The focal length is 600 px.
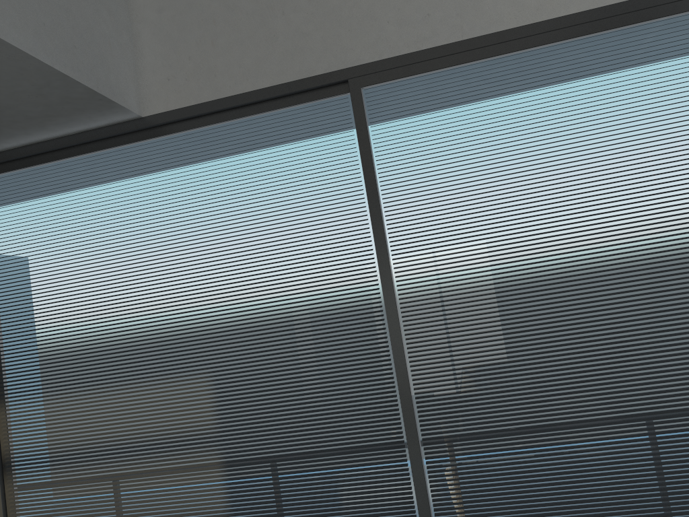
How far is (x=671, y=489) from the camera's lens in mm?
2203

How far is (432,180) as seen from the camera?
2468 millimetres

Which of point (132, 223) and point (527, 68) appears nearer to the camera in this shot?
point (527, 68)

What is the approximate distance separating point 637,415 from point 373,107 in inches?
63.1

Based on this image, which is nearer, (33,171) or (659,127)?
(659,127)

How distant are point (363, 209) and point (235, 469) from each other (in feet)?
4.07

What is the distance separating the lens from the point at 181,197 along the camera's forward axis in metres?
2.72

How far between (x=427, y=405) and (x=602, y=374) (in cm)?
68

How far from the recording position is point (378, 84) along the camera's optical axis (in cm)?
254

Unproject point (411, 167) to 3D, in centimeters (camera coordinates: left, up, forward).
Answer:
(-28, 38, 249)

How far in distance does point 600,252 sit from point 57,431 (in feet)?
8.16

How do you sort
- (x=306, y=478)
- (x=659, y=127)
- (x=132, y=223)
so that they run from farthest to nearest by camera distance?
(x=132, y=223)
(x=306, y=478)
(x=659, y=127)

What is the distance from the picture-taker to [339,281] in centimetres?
255

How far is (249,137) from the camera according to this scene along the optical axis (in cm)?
268

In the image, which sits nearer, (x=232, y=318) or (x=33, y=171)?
(x=232, y=318)

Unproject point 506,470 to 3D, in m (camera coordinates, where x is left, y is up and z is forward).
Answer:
(-0.63, -0.82, 2.33)

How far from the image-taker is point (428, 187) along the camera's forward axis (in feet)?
8.10

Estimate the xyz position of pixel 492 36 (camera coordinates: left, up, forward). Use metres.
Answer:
(-0.61, 0.91, 2.45)

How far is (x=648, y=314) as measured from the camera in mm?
2260

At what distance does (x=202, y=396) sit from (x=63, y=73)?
1.43 m

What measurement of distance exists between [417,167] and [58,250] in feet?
5.62

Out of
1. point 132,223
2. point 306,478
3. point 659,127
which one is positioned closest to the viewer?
point 659,127

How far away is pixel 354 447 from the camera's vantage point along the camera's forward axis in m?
2.45
